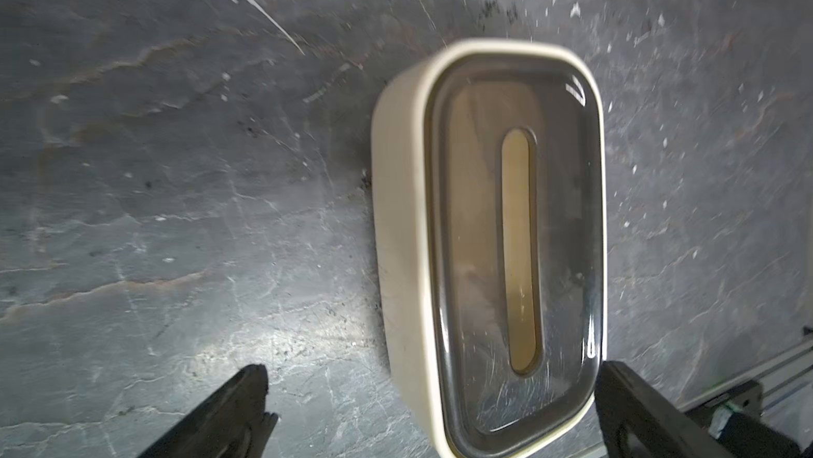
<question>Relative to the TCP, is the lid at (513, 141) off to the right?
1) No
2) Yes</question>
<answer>2)</answer>
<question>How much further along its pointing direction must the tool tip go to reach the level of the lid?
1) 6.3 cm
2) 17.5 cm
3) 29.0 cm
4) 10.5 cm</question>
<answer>4)</answer>
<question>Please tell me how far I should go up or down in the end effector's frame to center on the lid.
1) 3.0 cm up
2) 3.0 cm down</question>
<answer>1)</answer>
